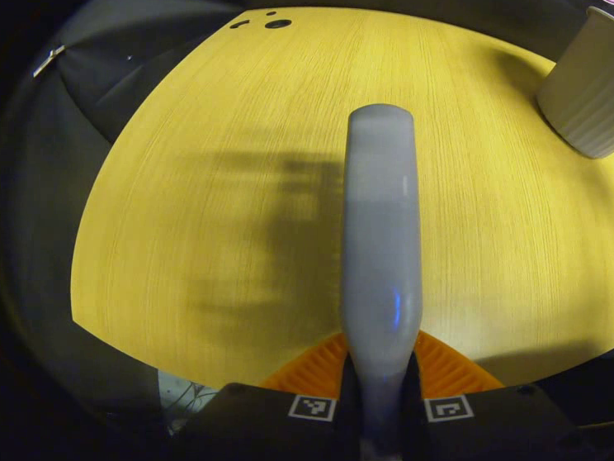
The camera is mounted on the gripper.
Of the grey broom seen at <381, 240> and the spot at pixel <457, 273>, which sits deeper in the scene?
the spot at pixel <457, 273>
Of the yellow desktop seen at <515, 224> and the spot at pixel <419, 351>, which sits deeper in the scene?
the yellow desktop seen at <515, 224>
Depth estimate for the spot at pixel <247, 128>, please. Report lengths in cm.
25 cm
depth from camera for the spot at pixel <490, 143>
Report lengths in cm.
22 cm
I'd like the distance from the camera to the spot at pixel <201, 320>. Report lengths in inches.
8 in
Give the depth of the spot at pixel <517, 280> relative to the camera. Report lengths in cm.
17 cm
